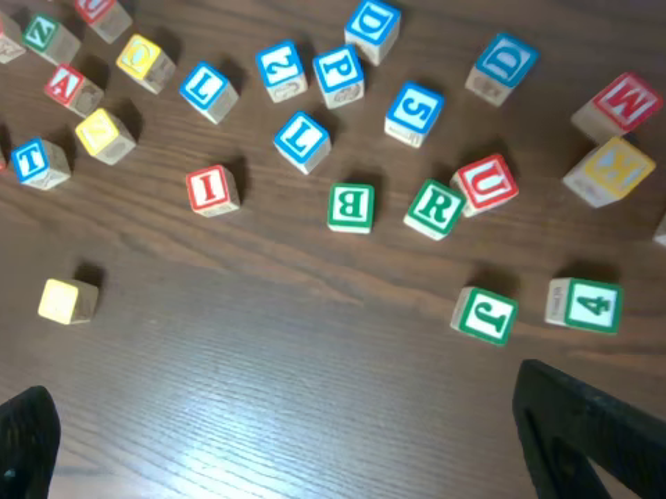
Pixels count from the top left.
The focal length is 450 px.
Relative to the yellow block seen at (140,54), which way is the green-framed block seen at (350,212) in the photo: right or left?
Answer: right
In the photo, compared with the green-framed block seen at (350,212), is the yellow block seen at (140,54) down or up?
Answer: up
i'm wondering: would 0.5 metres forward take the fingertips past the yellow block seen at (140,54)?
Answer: yes
